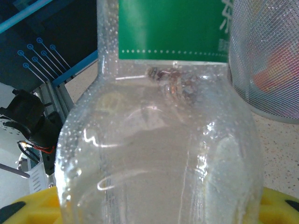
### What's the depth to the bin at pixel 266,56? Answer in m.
~0.224 m

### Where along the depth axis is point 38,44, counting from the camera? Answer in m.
~0.611 m

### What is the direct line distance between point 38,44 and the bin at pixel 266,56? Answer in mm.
~669 mm

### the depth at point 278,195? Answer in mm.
~65 mm

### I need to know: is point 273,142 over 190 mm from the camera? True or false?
True

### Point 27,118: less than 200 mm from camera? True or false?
False

